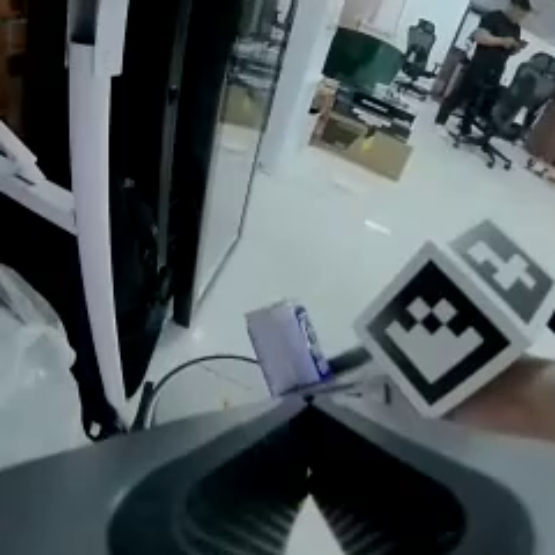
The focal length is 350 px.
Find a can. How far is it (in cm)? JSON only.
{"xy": [285, 345], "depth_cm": 25.9}
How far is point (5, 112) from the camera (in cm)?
57.5
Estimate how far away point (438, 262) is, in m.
0.149
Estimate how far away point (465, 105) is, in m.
3.191
